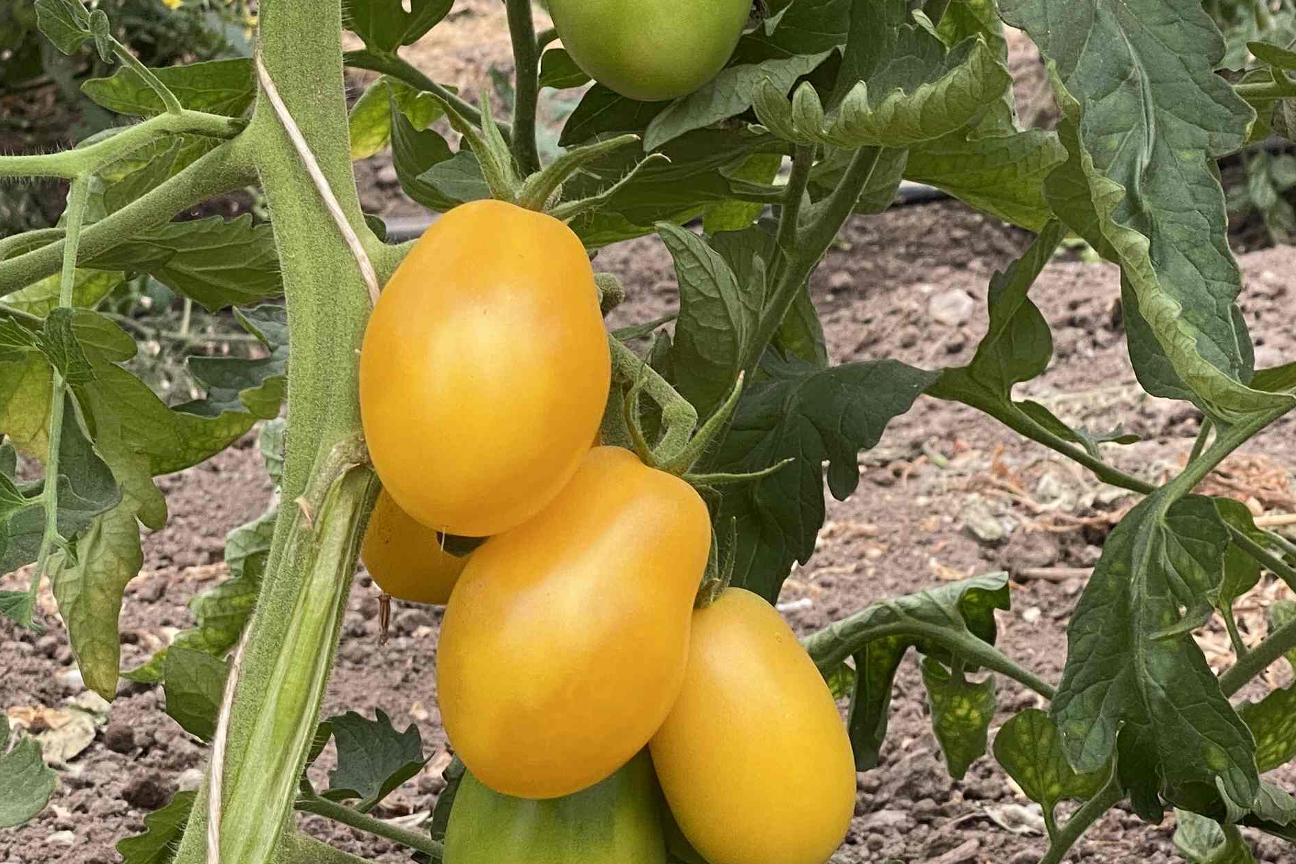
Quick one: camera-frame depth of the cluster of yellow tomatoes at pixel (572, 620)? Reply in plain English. In this image, the depth of the cluster of yellow tomatoes at pixel (572, 620) is roughly 26.1 inches.
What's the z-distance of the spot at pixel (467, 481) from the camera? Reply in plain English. The estimated depth of the spot at pixel (467, 481) from the camera is 25.7 inches.
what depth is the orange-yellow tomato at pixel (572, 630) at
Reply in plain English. The depth of the orange-yellow tomato at pixel (572, 630) is 26.1 inches.
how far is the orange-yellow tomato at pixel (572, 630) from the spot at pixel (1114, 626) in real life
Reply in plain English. The distance separating the spot at pixel (1114, 626) and the orange-yellow tomato at pixel (572, 630) is roughly 5.5 inches.
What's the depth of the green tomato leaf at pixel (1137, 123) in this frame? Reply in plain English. In camera coordinates, the green tomato leaf at pixel (1137, 123) has a depth of 25.6 inches.
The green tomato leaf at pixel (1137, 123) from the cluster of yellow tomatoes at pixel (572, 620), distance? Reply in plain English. The distance of the green tomato leaf at pixel (1137, 123) from the cluster of yellow tomatoes at pixel (572, 620) is about 5.7 inches.
